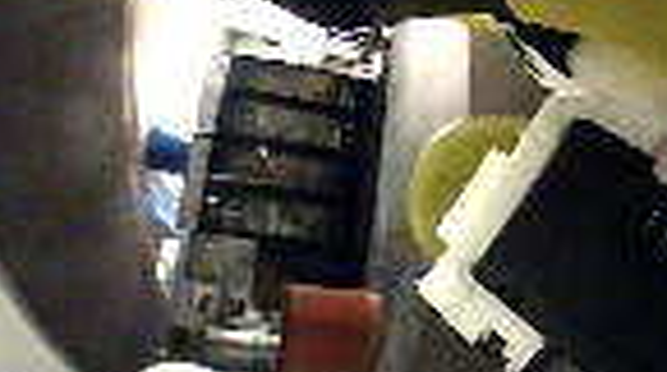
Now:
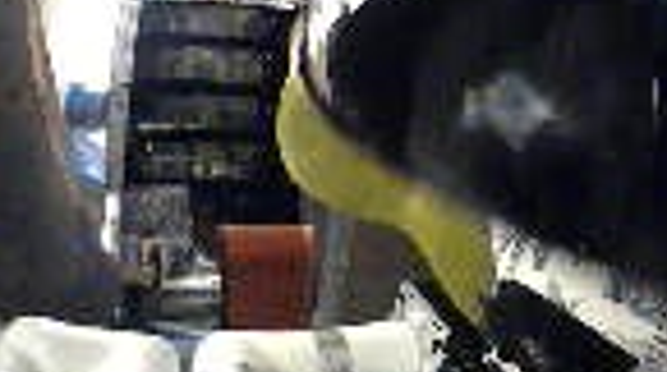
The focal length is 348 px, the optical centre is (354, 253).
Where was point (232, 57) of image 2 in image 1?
[310, 120]
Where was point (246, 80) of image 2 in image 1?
[323, 144]
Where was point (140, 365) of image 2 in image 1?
out of view
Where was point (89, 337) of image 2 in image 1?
out of view
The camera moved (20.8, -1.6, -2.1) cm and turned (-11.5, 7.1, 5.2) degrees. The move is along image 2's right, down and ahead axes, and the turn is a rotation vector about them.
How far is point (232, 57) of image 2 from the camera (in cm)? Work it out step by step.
Match in image 1: (310, 120)
Lens distortion: too large to triangulate
Depth ≈ 320.6 cm
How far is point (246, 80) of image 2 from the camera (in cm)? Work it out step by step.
Match in image 1: (323, 144)
Lens distortion: too large to triangulate
Depth ≈ 332.4 cm
